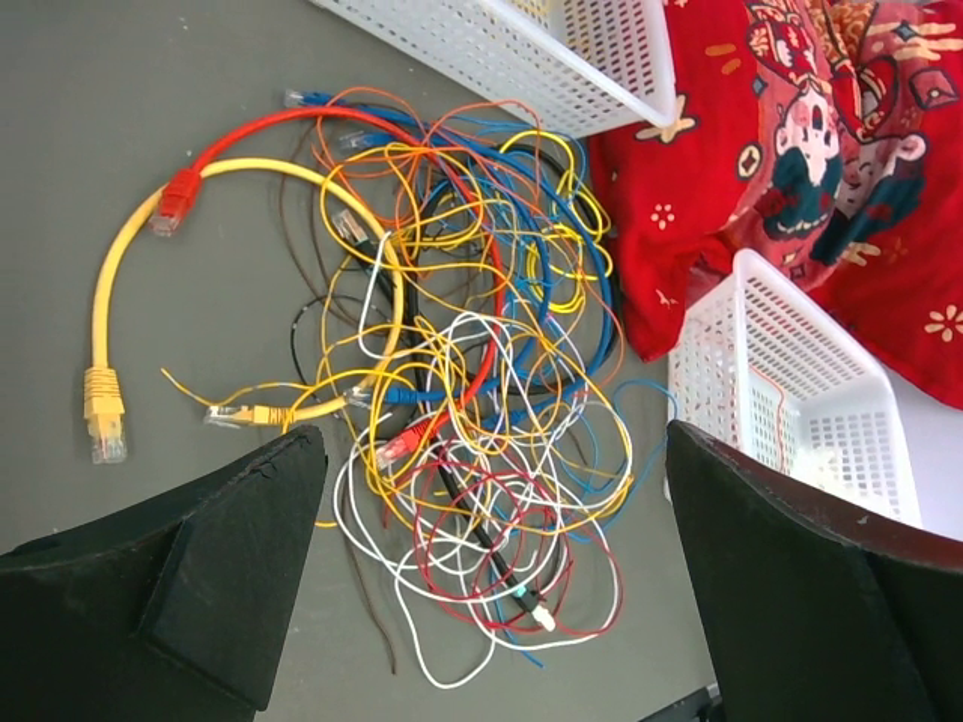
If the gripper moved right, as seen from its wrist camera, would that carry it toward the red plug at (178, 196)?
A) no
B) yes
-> A
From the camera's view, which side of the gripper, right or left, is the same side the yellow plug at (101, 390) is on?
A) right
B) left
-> B
